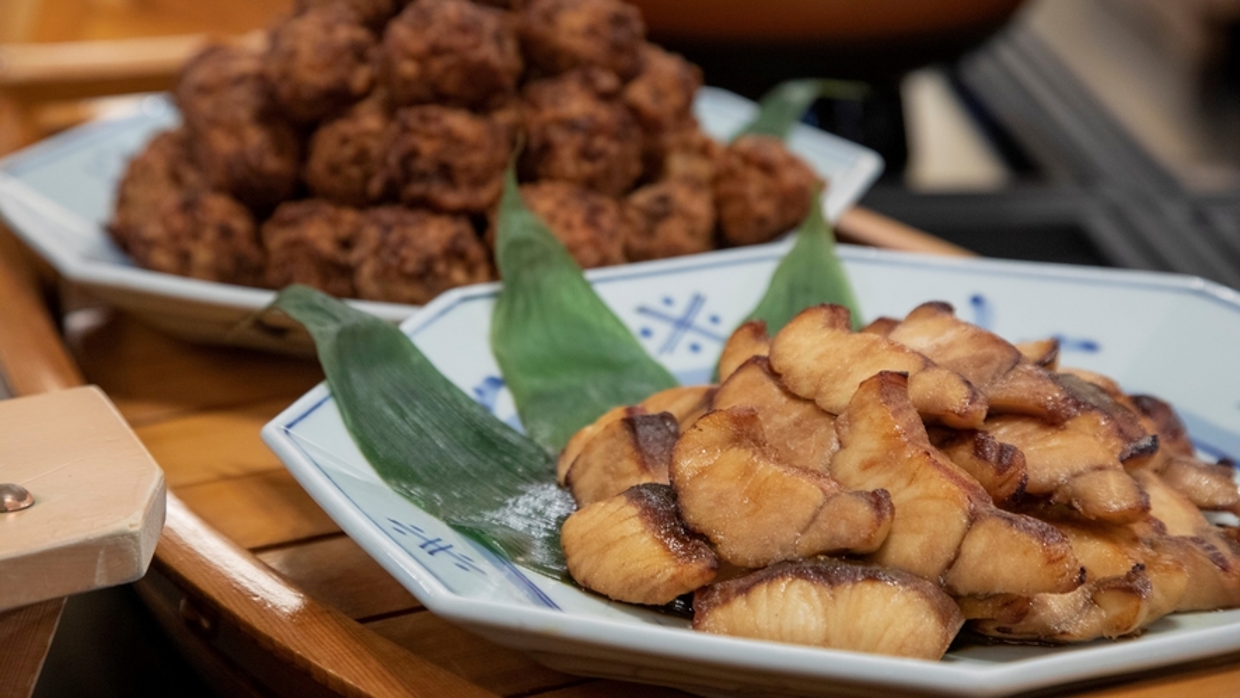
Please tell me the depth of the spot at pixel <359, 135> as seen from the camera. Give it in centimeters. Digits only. 59.6
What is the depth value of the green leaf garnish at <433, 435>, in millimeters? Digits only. 496
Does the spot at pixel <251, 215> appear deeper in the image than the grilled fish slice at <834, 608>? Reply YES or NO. YES
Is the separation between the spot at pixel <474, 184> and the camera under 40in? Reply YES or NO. YES
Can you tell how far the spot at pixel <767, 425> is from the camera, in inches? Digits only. 17.9
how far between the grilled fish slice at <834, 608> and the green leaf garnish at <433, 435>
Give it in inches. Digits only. 5.8
